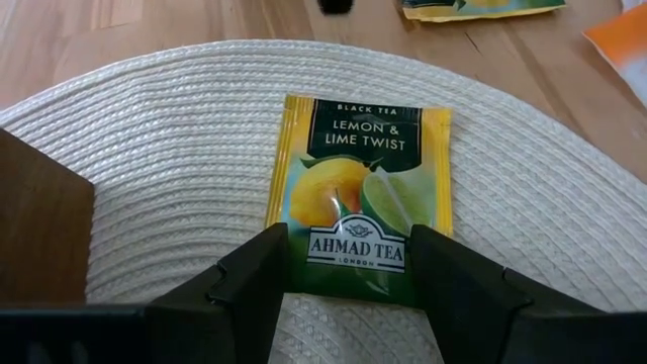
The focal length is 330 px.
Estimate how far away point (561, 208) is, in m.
0.116
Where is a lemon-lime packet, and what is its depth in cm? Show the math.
Location: (360, 178)
Edges: (352, 298), (369, 104)
Span in the image = √((369 − 352)² + (298 − 104)²) = 195 px
Physical span ≈ 6.8 cm
Depth = focal length × physical span ÷ span in the image = 330 × 6.8 ÷ 195 = 11.5 cm
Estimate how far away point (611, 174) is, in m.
0.118
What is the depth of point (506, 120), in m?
0.129
